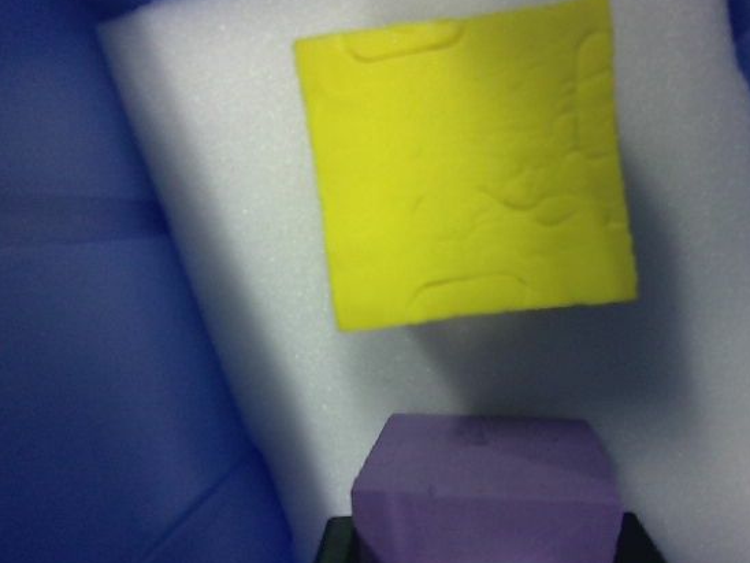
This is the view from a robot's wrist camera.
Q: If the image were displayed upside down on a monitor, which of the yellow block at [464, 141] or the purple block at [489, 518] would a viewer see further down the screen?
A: the yellow block
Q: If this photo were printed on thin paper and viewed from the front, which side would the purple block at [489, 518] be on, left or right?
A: right
